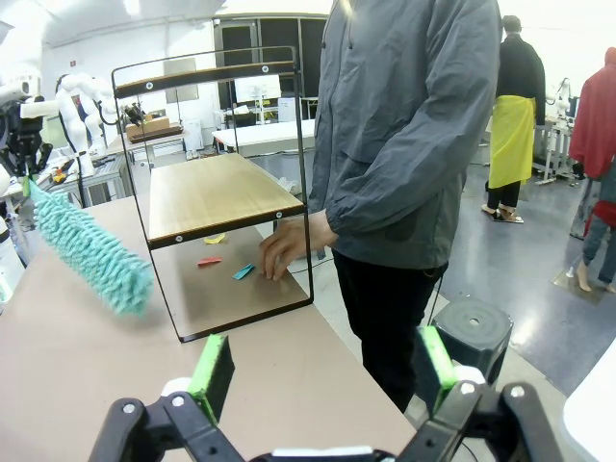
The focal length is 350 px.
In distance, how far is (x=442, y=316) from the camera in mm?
1106

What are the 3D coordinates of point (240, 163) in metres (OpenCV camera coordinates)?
(-0.137, -0.152, 0.665)

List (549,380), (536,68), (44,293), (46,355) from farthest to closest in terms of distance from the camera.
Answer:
(536,68) → (549,380) → (44,293) → (46,355)

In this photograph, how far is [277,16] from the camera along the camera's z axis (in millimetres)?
5703

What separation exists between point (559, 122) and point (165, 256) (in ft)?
14.288

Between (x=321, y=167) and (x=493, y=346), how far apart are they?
78.3 centimetres

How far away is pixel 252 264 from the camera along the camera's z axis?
64.2cm

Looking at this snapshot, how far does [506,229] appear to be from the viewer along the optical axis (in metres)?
2.508

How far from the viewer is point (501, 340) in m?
0.987

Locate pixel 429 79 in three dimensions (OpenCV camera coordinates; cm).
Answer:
(16.4, -21.8, 41.7)

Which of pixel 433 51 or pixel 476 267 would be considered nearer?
pixel 433 51

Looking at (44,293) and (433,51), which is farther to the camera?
(44,293)

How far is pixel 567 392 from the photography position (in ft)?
3.568

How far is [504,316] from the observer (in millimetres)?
1080

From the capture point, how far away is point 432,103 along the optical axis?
0.420 meters

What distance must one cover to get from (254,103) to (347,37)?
212.15 inches

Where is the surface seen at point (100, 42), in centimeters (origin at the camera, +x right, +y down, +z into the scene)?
(-345.6, -326.8, 432.9)

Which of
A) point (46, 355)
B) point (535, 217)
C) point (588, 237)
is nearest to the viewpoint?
point (46, 355)

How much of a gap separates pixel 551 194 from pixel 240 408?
4002 millimetres

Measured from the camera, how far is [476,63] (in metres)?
0.373

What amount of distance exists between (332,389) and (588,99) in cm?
199.5

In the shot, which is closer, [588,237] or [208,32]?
[588,237]

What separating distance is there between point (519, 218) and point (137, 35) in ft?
19.967
